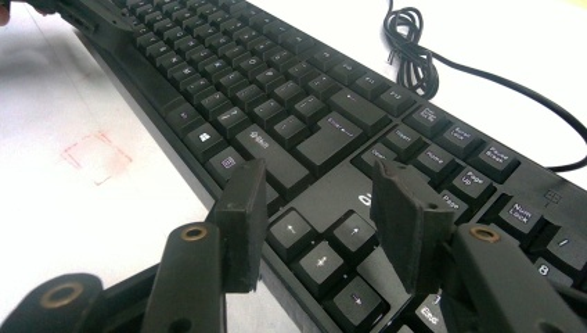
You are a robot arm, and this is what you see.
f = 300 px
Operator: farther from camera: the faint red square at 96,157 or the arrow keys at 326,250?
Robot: I think the faint red square.
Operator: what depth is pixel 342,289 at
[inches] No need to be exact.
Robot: It's 4 in away.
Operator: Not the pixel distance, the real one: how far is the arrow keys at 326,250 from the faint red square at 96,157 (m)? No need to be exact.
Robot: Straight line: 0.15 m.
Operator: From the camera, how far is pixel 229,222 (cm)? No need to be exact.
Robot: It's 7 cm away.
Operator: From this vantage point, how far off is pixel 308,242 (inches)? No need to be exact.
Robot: Around 5 in.
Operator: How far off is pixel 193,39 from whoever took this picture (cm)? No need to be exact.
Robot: Its depth is about 22 cm.
